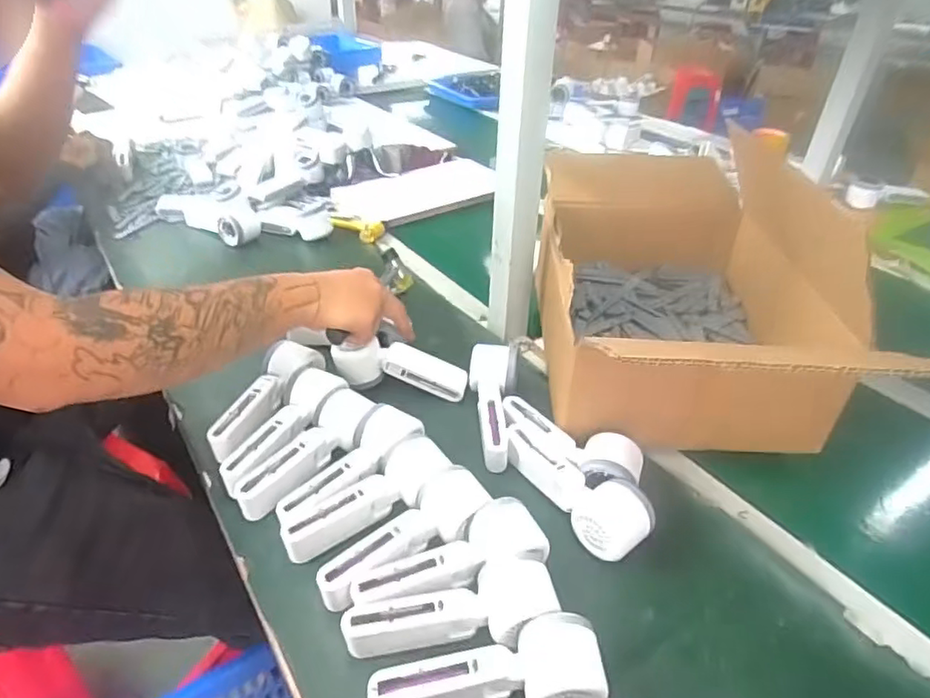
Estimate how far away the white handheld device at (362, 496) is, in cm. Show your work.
Opposite edges: (286, 550), (441, 451)
Physical size ≈ 17.3 cm
Size in pixels = √((441 - 286)² + (550 - 451)²) = 184 px
Focal length ≈ 590 px
Depth = focal length × physical size / size in pixels = 590 × 17.3 / 184 = 55.5 cm
